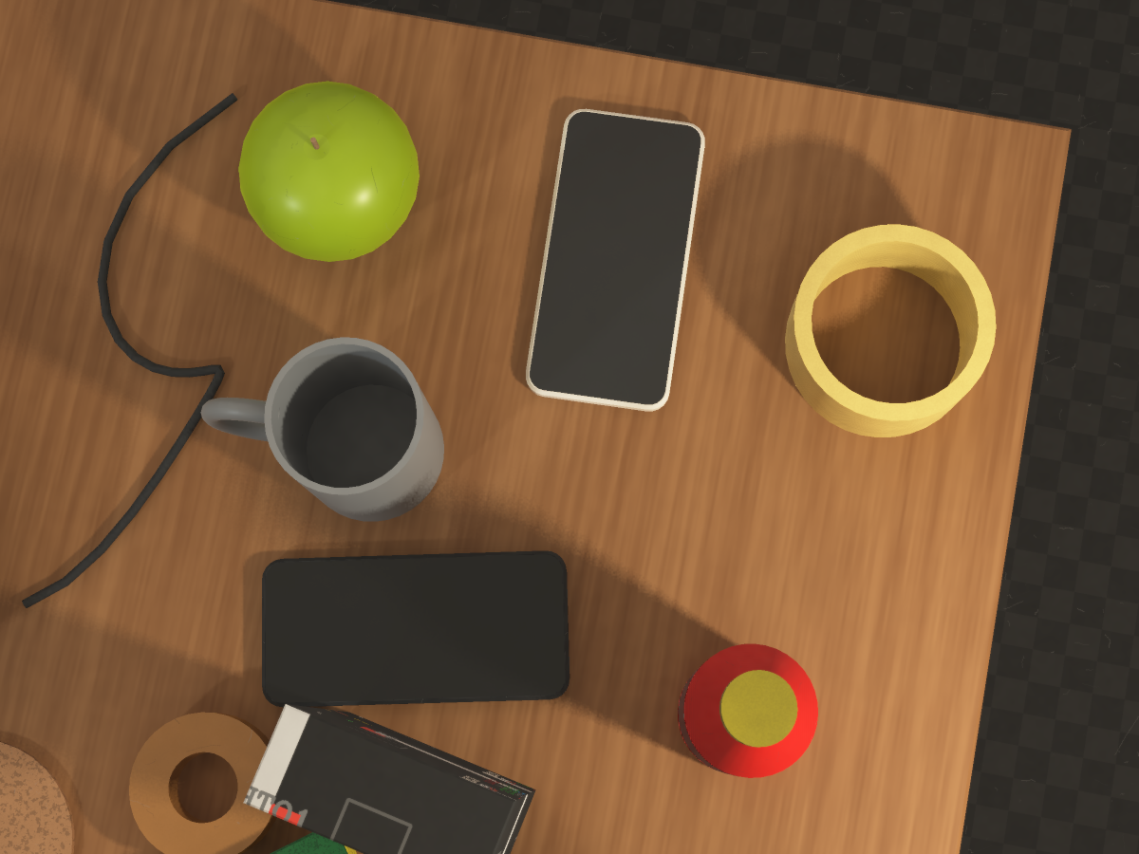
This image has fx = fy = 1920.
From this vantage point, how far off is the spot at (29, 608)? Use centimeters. I'd say 91.3 cm.
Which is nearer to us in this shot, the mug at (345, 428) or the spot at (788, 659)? The spot at (788, 659) sits closer.
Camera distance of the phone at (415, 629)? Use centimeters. 89.9 cm.
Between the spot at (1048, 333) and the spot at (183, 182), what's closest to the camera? The spot at (183, 182).
